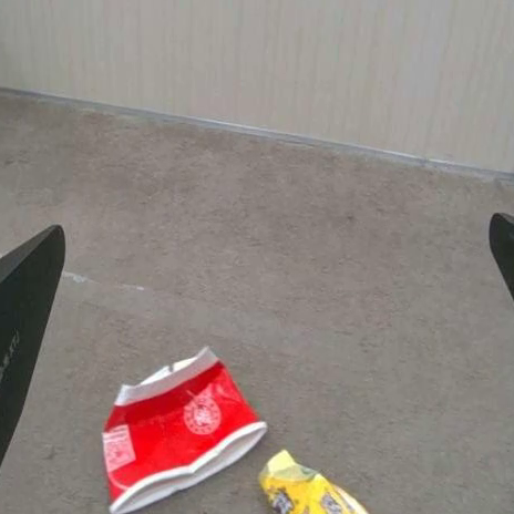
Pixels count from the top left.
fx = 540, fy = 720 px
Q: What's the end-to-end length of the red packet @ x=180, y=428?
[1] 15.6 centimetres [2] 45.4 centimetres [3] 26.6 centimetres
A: [1] 15.6 centimetres
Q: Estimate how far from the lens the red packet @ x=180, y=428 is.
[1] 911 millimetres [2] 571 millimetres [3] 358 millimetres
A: [2] 571 millimetres
